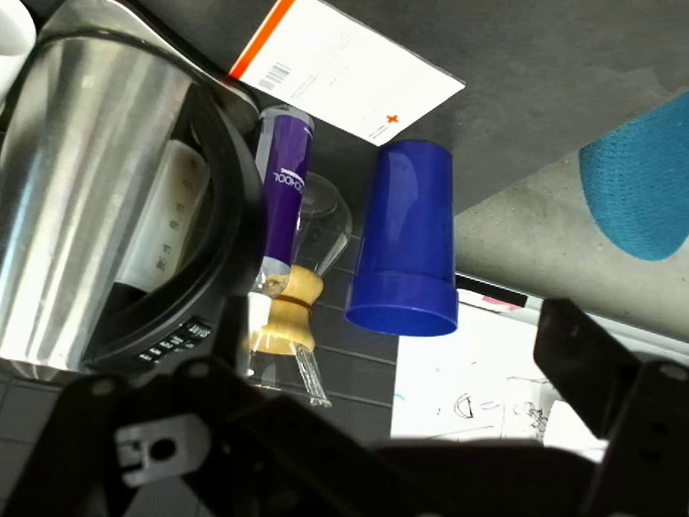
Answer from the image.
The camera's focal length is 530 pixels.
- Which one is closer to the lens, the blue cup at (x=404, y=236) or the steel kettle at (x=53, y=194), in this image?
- the steel kettle
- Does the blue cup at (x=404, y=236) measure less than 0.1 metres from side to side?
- yes
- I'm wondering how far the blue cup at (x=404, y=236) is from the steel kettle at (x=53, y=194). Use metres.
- 0.248 metres
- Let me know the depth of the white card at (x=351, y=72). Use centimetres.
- 37.6 centimetres
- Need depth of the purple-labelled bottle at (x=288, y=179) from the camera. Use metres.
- 0.399 metres
